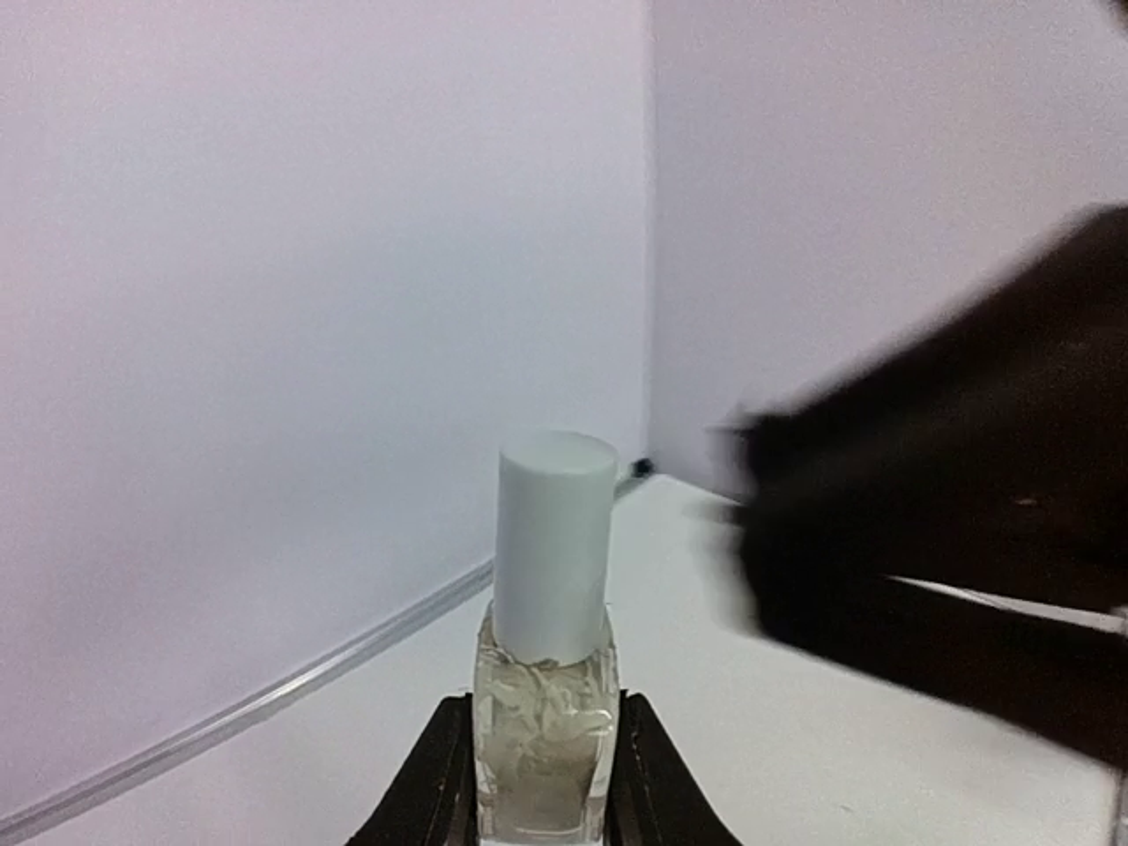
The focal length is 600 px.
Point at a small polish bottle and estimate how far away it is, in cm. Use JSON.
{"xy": [547, 674], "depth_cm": 8.3}
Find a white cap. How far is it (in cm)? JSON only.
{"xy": [557, 474], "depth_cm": 7.6}
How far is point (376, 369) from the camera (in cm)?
53.4
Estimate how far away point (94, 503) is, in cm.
37.0
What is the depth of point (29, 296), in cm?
30.0
